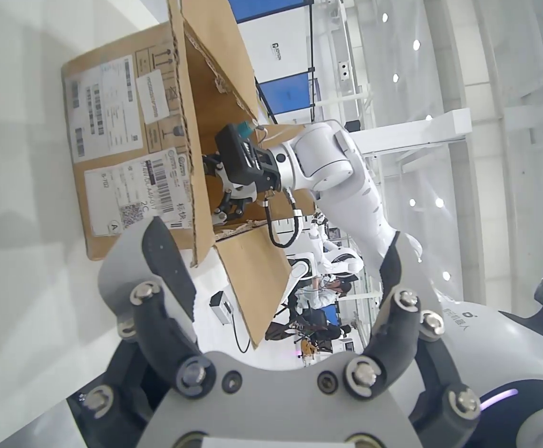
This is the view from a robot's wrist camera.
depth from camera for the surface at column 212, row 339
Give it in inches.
66.5 in
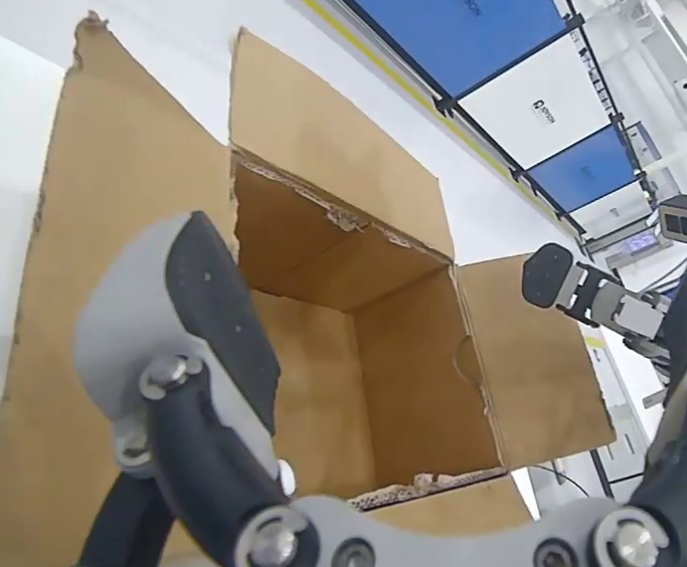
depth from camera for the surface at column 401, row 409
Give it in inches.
21.8 in
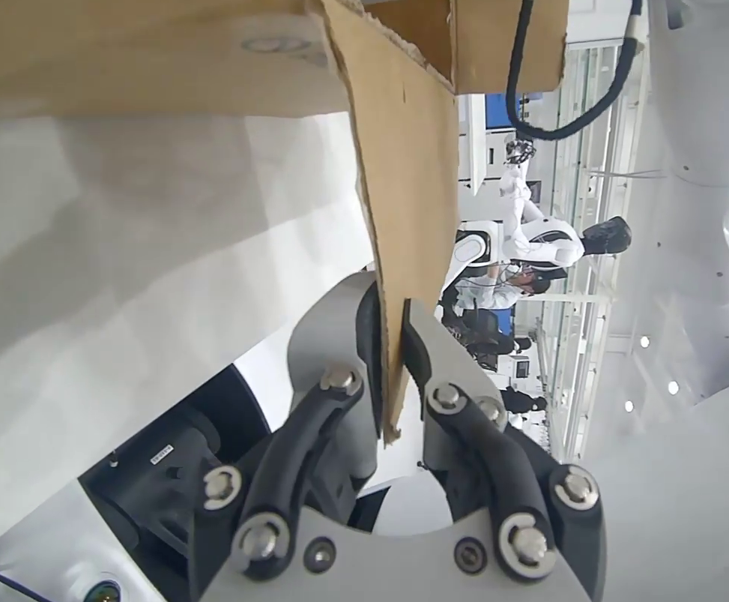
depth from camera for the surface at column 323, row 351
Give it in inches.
3.8 in
